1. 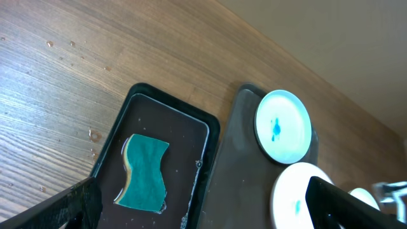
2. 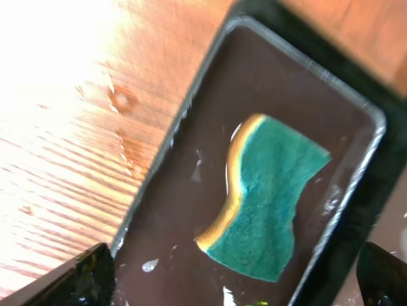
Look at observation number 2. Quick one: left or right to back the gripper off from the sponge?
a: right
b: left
b
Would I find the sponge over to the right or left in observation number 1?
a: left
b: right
a
